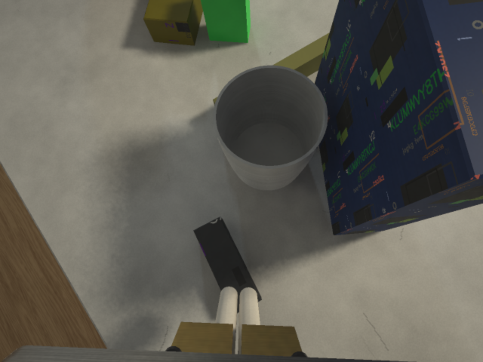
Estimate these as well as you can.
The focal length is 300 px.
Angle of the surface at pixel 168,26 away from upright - 0 degrees
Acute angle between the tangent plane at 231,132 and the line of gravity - 5 degrees
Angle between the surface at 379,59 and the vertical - 0 degrees
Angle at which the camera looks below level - 74 degrees
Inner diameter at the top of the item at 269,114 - 2 in
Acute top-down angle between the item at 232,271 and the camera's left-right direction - 63 degrees
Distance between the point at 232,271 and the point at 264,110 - 4 in
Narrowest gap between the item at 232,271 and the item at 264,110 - 1 in
